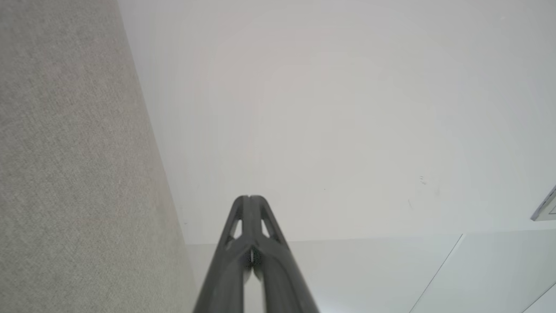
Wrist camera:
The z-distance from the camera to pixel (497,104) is 53.2 cm.
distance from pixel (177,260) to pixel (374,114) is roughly 44.8 cm
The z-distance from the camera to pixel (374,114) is 53.8 cm.
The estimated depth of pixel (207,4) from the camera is 42.0 cm.
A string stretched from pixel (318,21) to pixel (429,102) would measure 26.3 cm.
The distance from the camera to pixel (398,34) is 46.6 cm.
